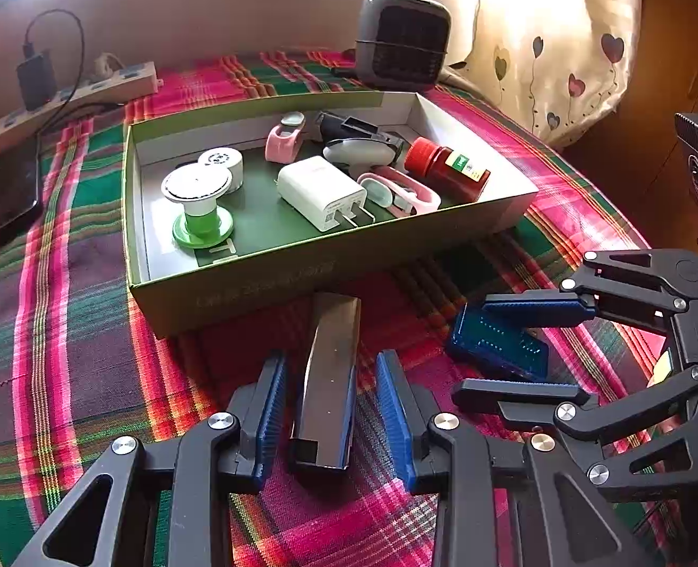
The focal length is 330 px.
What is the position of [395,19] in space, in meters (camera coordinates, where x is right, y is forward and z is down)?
(0.059, 0.285, -0.303)

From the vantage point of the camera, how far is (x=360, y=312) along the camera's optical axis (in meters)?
0.14

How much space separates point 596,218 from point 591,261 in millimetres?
201

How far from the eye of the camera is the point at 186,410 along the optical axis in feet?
0.35

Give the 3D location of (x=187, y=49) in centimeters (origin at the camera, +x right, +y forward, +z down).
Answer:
(-22.8, 33.9, -33.7)

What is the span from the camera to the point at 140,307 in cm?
9.9

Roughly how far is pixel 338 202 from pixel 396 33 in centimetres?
29.2

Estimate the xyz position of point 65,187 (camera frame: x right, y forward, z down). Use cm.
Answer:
(-20.6, 16.4, -7.0)

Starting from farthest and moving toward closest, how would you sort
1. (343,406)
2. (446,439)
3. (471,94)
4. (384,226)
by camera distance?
(471,94), (384,226), (343,406), (446,439)

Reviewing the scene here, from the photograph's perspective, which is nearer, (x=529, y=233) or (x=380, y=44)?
(x=529, y=233)

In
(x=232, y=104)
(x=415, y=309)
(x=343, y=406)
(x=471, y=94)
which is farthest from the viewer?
(x=471, y=94)

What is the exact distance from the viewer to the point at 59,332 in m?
0.11

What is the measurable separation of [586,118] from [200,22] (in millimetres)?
717

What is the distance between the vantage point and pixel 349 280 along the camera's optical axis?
0.16 m

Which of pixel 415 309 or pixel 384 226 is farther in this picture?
pixel 415 309

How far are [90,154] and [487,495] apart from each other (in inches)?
12.40

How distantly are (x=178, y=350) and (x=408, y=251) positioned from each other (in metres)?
0.12

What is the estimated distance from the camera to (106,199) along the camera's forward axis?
0.16 meters

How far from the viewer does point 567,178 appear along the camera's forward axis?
31.7 cm

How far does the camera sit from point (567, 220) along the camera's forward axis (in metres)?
0.25

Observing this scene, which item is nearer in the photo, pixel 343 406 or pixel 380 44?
pixel 343 406

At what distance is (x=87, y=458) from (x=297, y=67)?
46.8cm

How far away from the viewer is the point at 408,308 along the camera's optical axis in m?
0.16
